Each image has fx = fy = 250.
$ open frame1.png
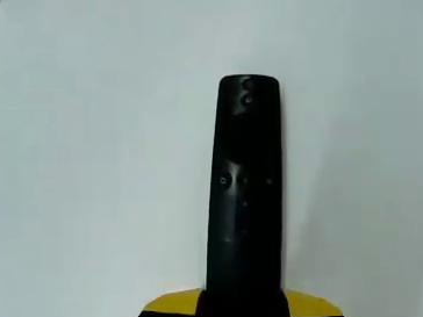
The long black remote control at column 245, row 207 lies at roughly 11 cm from the camera.
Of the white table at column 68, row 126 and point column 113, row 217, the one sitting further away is the white table at column 68, row 126.
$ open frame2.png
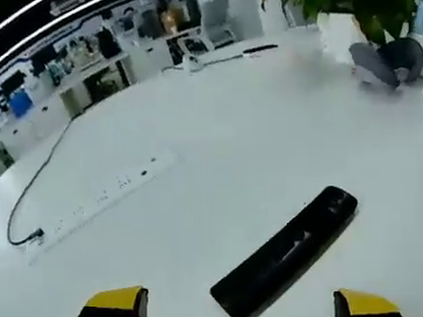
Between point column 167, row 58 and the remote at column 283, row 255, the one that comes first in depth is the remote at column 283, row 255.
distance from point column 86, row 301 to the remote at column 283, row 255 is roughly 21 cm
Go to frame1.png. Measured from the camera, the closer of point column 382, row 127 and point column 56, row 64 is point column 382, row 127.
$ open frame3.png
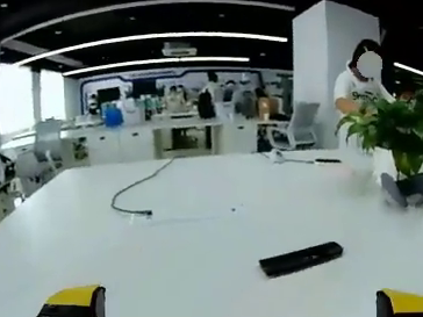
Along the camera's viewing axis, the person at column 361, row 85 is 127 cm out.
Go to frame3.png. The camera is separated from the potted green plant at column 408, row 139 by 51 cm.
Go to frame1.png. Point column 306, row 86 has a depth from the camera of 15 cm.
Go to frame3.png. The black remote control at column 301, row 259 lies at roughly 35 cm from the camera.
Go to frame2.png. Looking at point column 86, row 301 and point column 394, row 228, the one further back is point column 86, row 301.
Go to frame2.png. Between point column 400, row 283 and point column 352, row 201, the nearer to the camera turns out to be point column 400, row 283.
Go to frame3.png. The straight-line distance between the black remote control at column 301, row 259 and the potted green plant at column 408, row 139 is 47 cm.
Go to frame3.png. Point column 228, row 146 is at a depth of 288 cm.
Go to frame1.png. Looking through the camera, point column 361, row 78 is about 15 cm away.
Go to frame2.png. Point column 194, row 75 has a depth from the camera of 68 cm.
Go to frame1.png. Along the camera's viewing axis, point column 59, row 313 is 12 cm out.
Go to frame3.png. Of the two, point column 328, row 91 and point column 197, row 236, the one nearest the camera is point column 197, row 236.
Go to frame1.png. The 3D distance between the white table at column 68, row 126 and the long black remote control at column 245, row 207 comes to 14 cm.
